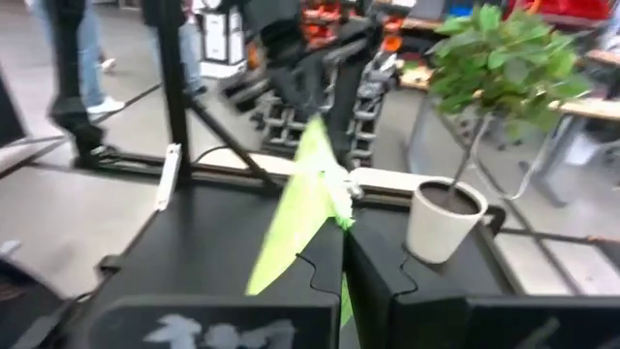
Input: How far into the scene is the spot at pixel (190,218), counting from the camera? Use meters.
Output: The camera is 0.663 meters from the spot at pixel (190,218).
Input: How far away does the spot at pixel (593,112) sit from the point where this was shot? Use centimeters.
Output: 235.8 centimeters, roughly.
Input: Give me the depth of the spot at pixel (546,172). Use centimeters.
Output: About 294.4 centimeters.
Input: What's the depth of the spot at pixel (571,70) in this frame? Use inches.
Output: Around 17.6 inches.
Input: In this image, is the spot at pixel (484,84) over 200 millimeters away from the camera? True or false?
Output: True.
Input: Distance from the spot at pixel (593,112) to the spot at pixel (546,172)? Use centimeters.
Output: Roughly 73.9 centimeters.
